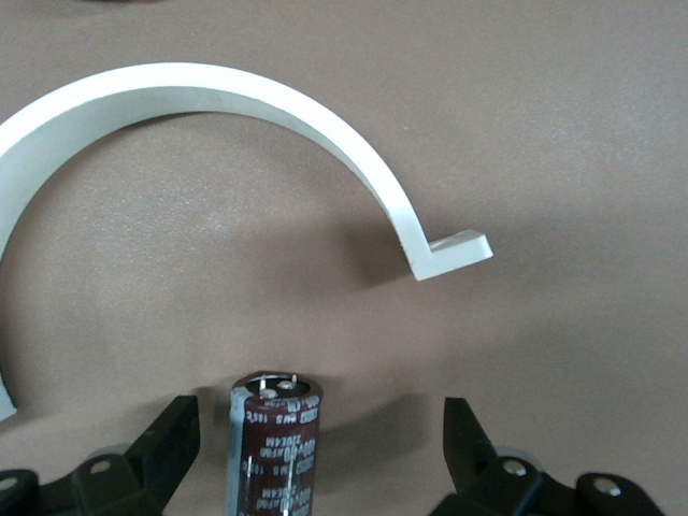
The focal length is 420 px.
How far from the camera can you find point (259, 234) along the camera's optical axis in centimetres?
15.0

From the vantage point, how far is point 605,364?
16.0 centimetres

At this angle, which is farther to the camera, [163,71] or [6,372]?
[6,372]

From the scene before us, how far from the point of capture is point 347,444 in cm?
15.7

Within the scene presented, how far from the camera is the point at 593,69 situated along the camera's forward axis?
0.152m

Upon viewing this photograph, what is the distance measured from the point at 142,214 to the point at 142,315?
1.43 inches

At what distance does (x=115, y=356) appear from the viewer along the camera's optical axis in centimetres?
15.0

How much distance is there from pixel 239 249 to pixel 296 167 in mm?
36

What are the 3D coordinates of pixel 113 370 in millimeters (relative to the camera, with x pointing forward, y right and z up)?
(150, -85, -39)

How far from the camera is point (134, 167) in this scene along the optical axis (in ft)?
0.478

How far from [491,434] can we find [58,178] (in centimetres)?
18.4

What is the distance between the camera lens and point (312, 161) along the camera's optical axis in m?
0.149

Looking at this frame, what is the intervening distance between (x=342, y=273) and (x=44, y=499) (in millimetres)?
103

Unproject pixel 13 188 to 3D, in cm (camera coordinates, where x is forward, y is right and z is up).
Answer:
(13.4, -10.8, 2.4)

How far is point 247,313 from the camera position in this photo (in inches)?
5.96

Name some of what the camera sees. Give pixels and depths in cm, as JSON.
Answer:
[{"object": "capacitor", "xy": [276, 446], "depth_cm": 12.6}]

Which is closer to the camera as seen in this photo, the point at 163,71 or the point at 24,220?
the point at 163,71
